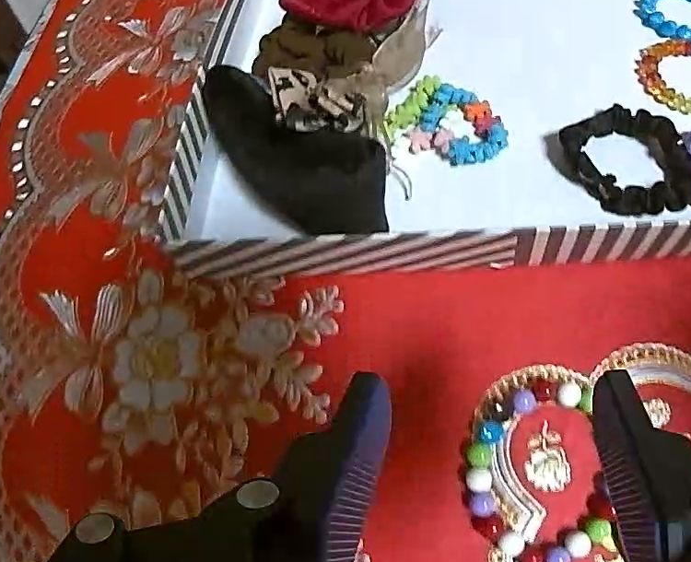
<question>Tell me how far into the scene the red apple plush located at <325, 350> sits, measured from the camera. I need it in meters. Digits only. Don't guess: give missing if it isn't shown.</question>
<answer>missing</answer>
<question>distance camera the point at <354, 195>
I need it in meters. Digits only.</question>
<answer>0.206</answer>
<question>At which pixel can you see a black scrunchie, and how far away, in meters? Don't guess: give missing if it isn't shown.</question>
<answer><627, 169>, 0.231 m</answer>
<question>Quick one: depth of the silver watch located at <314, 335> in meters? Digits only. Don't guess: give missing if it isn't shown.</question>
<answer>missing</answer>
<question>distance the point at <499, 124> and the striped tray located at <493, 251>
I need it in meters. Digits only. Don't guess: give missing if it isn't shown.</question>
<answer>0.073</answer>
